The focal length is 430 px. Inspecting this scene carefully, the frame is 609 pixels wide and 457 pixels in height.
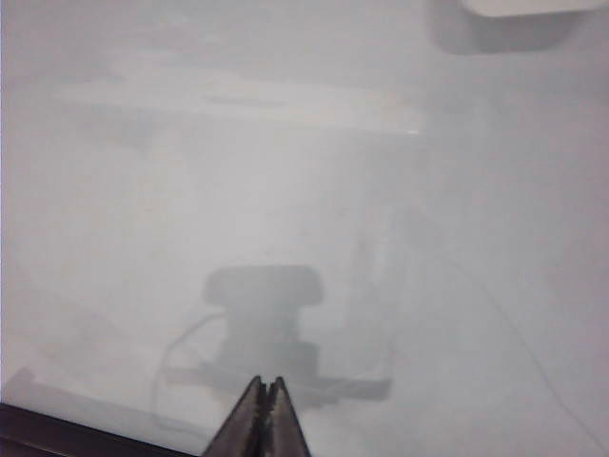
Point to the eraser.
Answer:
(519, 7)

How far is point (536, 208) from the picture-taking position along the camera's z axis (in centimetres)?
20.0

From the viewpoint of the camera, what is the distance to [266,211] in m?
0.22

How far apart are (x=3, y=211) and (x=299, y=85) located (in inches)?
7.72

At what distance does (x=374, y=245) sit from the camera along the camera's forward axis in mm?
222

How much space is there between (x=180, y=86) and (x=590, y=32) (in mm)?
171

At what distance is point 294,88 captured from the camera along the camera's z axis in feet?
0.63

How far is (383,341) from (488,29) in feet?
0.54

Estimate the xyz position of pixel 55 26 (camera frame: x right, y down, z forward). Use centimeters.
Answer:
(-11.4, -9.0, 19.4)

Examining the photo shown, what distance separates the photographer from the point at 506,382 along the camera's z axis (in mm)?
246

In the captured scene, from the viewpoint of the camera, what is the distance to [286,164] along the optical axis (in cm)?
20.9

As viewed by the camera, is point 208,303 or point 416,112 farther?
point 208,303

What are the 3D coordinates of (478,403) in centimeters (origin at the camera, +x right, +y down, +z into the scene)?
(9.7, 10.1, 25.1)

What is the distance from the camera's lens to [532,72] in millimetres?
175

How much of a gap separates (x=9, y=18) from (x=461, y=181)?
21.9 cm

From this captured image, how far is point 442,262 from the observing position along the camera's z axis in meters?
0.22
